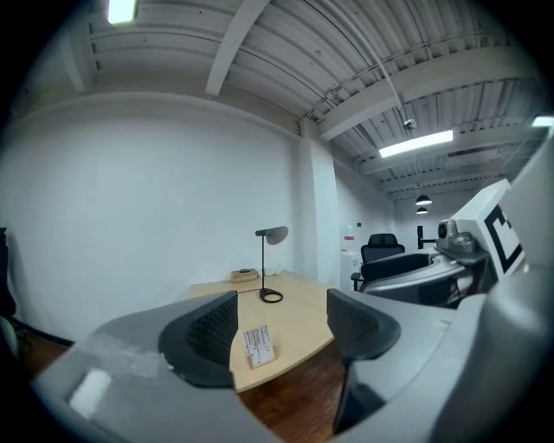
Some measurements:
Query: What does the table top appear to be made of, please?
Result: Light-coloured wood or wood laminate
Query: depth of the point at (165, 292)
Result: Approximately 812 mm.
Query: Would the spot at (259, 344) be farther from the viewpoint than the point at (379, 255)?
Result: No.
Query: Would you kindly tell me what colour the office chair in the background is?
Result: The office chair in the background is black.
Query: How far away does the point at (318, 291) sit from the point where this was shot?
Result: Approximately 864 mm.
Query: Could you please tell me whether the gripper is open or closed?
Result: The gripper is open, with a clear gap between its two fingers.
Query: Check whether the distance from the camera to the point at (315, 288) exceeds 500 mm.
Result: Yes.
